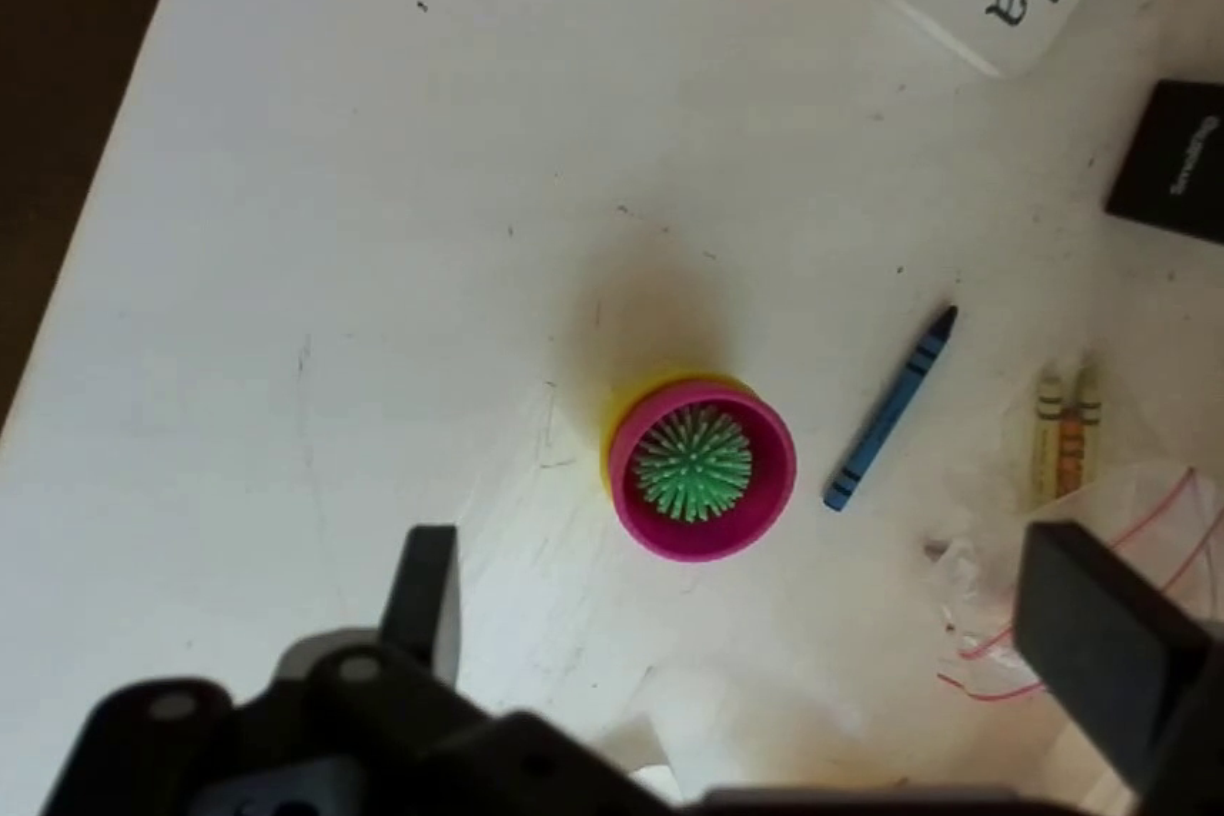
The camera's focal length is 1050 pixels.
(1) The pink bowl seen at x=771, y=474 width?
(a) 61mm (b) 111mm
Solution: (a) 61mm
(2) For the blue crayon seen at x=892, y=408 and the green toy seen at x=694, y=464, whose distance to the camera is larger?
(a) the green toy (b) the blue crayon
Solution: (b) the blue crayon
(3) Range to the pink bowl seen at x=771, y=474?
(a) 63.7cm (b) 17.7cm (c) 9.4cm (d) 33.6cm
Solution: (d) 33.6cm
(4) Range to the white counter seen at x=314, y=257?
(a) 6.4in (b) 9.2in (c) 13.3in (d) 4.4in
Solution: (c) 13.3in
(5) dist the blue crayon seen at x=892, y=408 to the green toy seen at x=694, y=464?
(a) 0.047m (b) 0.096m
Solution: (b) 0.096m
